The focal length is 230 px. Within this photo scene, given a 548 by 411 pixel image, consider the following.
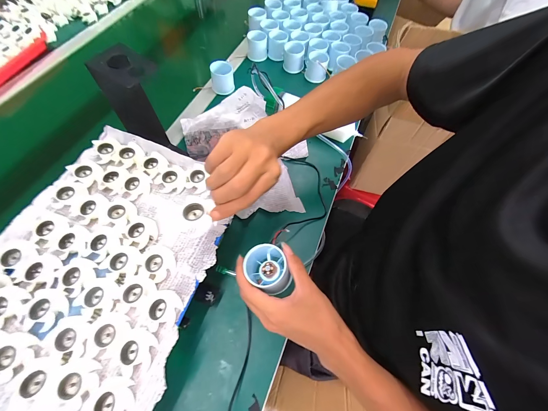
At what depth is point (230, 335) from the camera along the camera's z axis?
0.346 meters

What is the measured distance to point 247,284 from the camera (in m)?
0.267

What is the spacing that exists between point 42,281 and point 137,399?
18.5 centimetres

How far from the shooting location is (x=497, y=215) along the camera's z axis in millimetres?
190

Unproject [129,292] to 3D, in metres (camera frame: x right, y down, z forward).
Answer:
(-0.170, 0.103, 0.275)

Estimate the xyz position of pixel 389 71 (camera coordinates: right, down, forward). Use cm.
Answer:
(15.8, -18.3, 32.0)

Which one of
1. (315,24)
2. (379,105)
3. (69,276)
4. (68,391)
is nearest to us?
(68,391)

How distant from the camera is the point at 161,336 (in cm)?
26.3

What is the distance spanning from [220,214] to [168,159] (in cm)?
19.7

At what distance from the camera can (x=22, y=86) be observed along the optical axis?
23.80 inches

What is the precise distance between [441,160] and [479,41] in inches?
5.20

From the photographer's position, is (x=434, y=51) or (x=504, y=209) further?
(x=434, y=51)

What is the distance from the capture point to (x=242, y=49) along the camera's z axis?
0.641 m

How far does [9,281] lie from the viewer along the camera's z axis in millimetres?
286

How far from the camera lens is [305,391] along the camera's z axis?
574 millimetres

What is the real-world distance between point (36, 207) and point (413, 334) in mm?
507

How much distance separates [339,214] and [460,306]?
408mm

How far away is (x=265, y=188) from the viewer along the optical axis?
0.779ft

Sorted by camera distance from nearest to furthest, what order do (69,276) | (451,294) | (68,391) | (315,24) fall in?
(451,294), (68,391), (69,276), (315,24)

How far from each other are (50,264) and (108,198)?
104mm

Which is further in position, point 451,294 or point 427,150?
point 427,150

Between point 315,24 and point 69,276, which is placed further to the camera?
point 315,24

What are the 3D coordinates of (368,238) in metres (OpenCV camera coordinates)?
(0.167, 0.058, 0.415)
